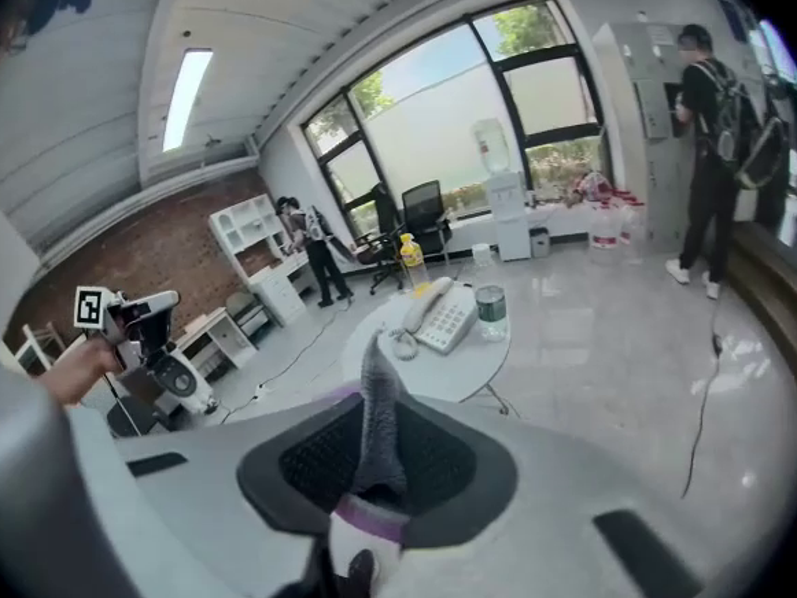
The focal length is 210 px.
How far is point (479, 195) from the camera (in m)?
2.263
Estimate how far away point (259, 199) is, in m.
3.009
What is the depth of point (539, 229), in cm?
173.6
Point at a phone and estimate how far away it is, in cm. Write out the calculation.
Location: (442, 314)
Opposite edges: (417, 299), (468, 329)
Size in pixels = sqrt((468 - 417)^2 + (329 - 299)^2) = 59 px
Real size: about 16.2 cm
Distance from the camera = focal length * real size / size in pixels = 210 * 16.2 / 59 = 57.7 cm
